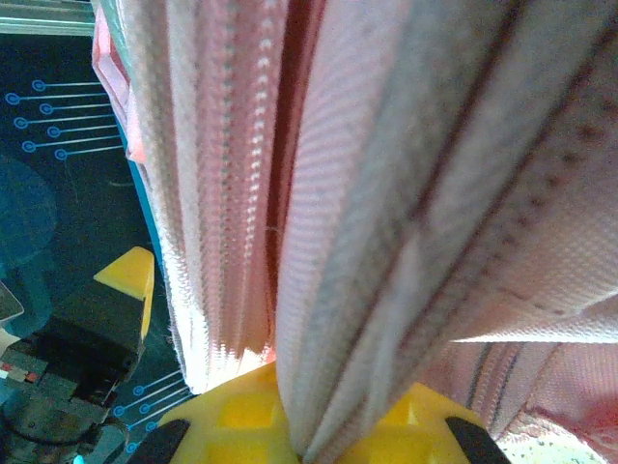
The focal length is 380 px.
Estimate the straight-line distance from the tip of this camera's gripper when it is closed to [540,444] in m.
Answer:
0.156

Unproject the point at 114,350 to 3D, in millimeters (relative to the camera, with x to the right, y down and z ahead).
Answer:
(-129, 75, 247)

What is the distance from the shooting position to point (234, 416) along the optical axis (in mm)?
68

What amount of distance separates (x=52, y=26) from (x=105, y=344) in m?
0.599

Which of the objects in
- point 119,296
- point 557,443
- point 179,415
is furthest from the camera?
point 119,296

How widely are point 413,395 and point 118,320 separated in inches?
9.16

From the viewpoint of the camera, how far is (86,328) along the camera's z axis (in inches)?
9.47

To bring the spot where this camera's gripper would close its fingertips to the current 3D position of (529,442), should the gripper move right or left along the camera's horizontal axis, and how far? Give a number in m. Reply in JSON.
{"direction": "right", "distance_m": 0.107}

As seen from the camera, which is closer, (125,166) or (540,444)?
(540,444)

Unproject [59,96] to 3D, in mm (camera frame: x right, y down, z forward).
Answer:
(-410, -228, 611)

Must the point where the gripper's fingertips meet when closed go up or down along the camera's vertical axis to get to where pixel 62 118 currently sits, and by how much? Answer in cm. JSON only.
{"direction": "up", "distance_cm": 22.7}

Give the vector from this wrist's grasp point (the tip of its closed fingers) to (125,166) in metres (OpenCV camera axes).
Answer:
(-0.333, -0.158, 0.579)

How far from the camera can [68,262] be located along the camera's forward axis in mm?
620

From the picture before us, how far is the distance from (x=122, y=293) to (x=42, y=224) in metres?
0.465

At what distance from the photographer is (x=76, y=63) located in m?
0.625

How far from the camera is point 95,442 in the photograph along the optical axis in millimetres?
254

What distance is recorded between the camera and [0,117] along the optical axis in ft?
1.859

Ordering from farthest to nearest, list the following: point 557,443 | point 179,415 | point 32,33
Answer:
point 32,33, point 557,443, point 179,415

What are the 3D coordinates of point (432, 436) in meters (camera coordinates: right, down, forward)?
(0.019, 0.031, 0.057)

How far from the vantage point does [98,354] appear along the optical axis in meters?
0.246

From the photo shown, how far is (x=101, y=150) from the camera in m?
0.649

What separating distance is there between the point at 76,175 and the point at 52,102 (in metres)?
0.119

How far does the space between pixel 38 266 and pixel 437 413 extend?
70.0cm

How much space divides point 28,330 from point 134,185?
28.6 cm

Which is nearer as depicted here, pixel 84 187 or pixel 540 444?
pixel 540 444

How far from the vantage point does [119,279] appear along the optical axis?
25.3 centimetres

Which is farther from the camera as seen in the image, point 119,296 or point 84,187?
point 84,187
